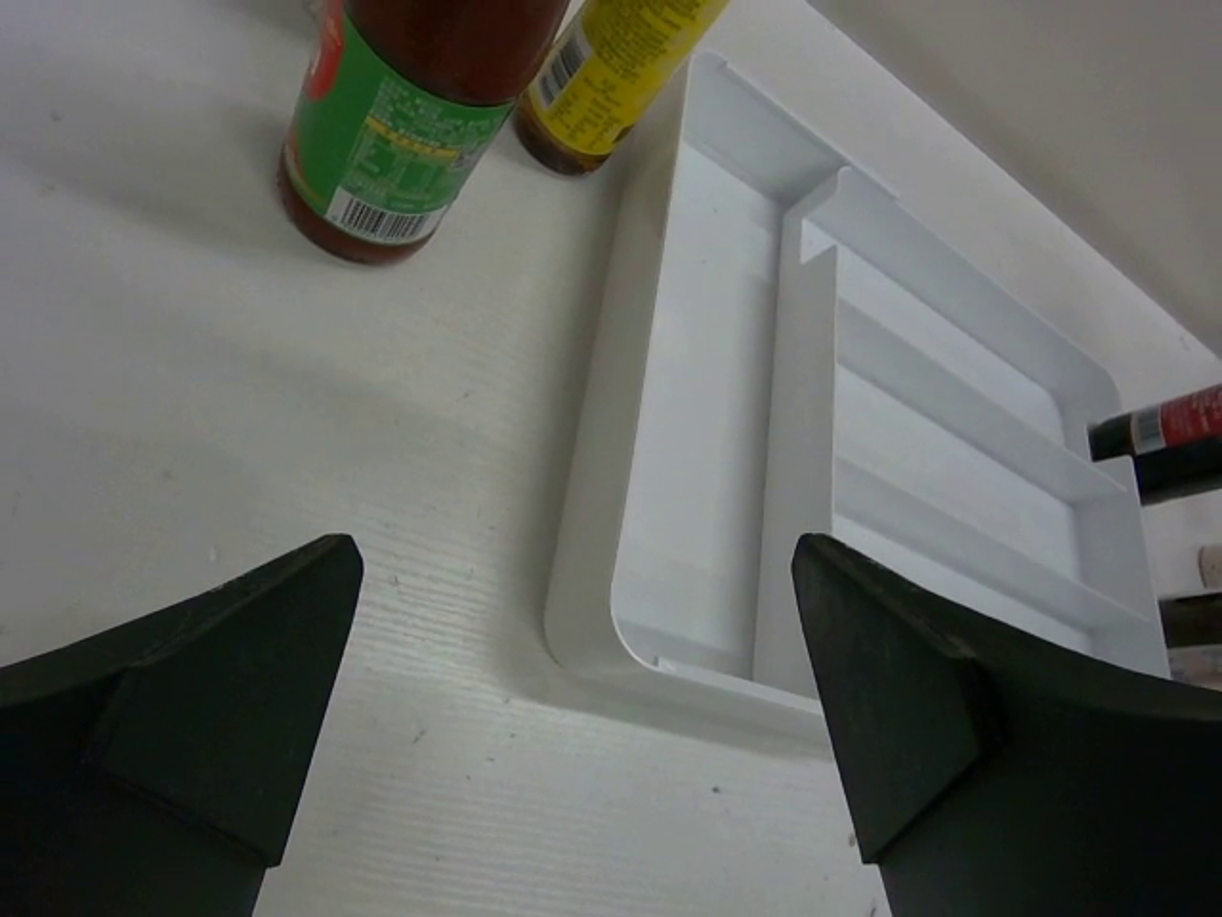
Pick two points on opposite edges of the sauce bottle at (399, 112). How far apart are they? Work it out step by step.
Actual size ≈ 5.3 cm
Edges: (305, 84), (491, 140)
Apparent size = √((491 − 305)² + (140 − 84)²) = 194 px
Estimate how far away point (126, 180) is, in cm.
21.8
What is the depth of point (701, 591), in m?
0.285
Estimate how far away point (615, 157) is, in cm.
33.2
